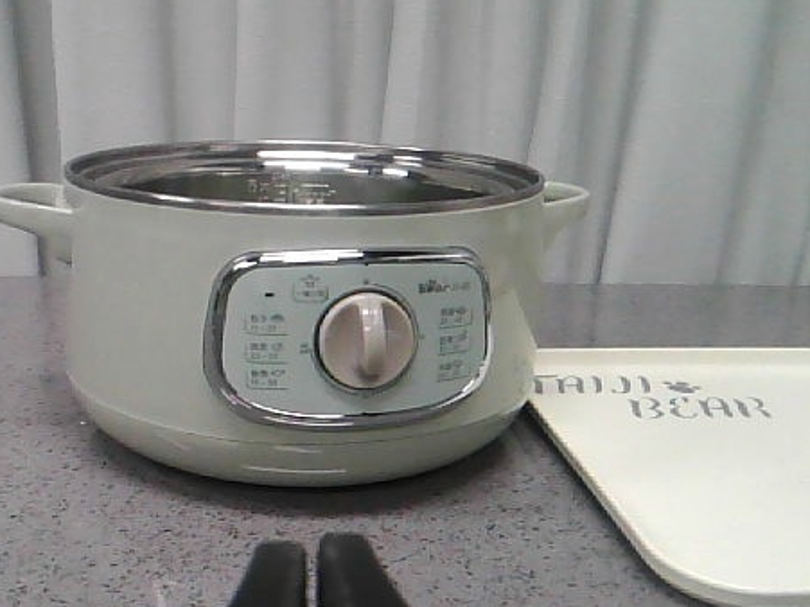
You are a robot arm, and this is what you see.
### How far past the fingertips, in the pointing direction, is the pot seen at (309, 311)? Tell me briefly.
Approx. 23.4 centimeters.

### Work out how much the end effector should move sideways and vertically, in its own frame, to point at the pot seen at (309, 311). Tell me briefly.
Go 0.6 centimeters to the right and 3.4 centimeters down.

